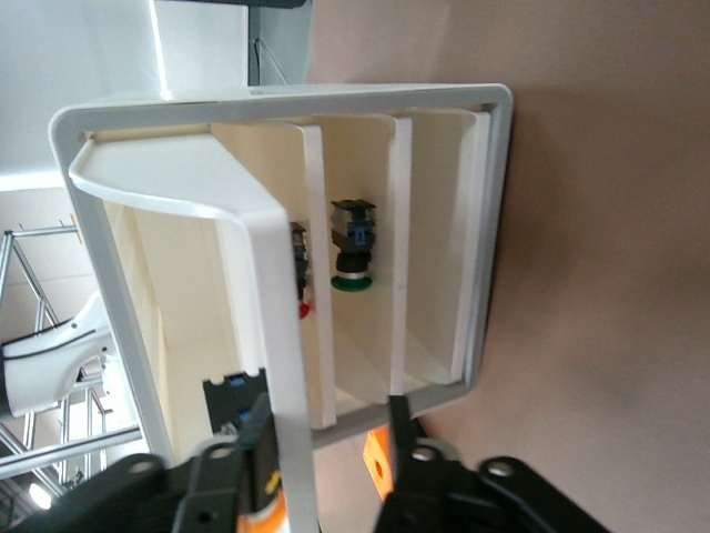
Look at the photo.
From the look of it, the green-capped button seen at (352, 238) is 36.8 cm from the camera.
In the wrist camera image, the vertical offset of the green-capped button seen at (352, 238) from the gripper's pointing line is 7.2 cm up.
Laterally, the green-capped button seen at (352, 238) lies away from the gripper tips by 0.5 cm right.
